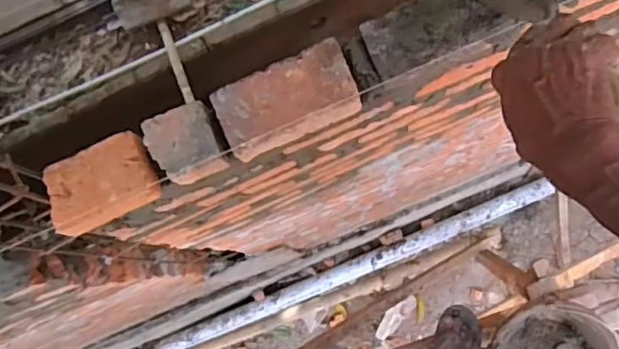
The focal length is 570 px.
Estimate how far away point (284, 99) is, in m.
0.64
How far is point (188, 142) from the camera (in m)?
0.65
